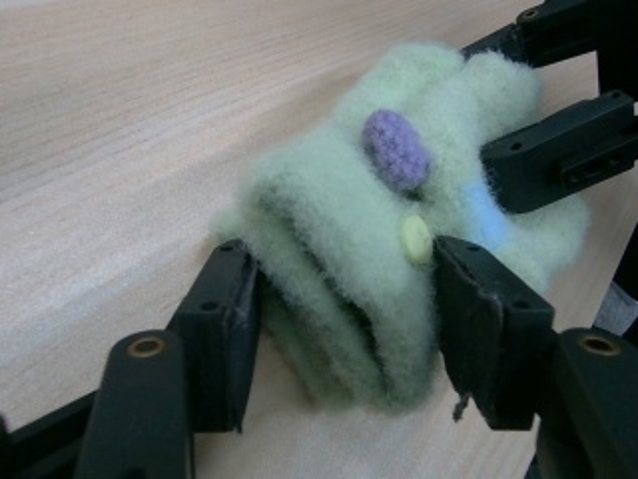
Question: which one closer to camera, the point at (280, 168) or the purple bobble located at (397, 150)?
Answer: It looks like the point at (280, 168) is nearer.

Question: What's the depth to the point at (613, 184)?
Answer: Roughly 22.9 centimeters from the viewpoint.

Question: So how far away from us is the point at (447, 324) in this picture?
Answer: The point at (447, 324) sits about 8.6 centimeters away.

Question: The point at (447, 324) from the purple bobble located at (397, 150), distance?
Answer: I'd say 4.3 centimeters.

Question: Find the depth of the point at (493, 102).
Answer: Maybe 12.5 centimeters.

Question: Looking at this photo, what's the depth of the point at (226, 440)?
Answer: Somewhere near 9.4 centimeters.

